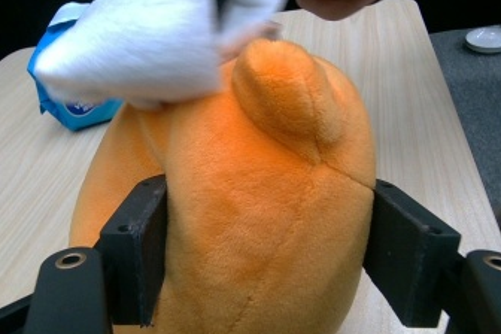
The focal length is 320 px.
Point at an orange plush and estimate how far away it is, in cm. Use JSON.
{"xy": [261, 149], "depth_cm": 7.4}
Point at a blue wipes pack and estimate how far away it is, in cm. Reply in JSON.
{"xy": [79, 115], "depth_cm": 29.3}
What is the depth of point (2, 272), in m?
0.21
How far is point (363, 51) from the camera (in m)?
0.30
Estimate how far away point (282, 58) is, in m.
0.07
